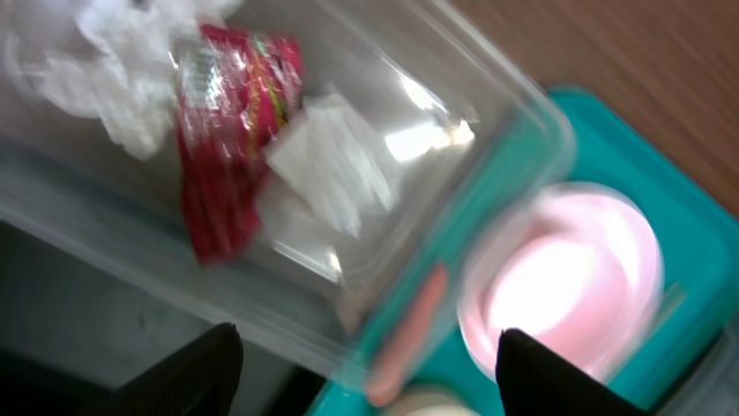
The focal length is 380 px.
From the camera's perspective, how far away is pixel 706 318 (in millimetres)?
365

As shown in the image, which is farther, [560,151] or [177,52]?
[560,151]

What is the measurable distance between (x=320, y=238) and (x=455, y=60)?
0.539 feet

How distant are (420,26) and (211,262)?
207 millimetres

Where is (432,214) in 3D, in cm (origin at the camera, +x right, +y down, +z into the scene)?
(4.9, 0.4, 29.6)

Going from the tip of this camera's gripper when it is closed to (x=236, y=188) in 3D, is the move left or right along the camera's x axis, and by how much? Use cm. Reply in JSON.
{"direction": "left", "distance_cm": 7.7}

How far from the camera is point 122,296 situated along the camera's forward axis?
0.912ft

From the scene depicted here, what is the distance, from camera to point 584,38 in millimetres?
284

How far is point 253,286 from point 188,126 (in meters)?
0.13

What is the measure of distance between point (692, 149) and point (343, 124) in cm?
31.8

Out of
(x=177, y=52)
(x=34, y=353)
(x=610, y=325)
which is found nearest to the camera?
(x=177, y=52)

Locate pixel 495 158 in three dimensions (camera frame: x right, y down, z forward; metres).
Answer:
(0.097, -0.039, 0.291)

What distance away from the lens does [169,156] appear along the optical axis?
0.839ft

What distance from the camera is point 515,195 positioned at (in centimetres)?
30.2

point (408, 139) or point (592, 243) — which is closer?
point (408, 139)

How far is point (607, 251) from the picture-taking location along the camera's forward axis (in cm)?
31.7

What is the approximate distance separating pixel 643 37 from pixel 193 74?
1.084 ft

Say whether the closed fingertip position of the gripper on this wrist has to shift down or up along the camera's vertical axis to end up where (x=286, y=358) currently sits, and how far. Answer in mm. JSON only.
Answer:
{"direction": "down", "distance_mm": 89}

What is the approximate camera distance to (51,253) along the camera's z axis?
26.2cm

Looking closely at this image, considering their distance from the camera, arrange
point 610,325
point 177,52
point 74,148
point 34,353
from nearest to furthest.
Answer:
point 177,52
point 74,148
point 34,353
point 610,325

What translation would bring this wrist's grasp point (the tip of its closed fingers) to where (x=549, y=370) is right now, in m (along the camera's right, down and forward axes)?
(0.034, -0.004, -0.025)

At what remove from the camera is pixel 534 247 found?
316 mm

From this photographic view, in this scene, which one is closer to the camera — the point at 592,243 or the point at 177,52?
the point at 177,52

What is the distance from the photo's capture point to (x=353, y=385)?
12.30 inches

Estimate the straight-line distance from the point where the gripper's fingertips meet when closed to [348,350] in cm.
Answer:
23.1

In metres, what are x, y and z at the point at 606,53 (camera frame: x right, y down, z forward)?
(0.184, -0.121, 0.290)

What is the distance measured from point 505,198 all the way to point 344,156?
14.5 cm
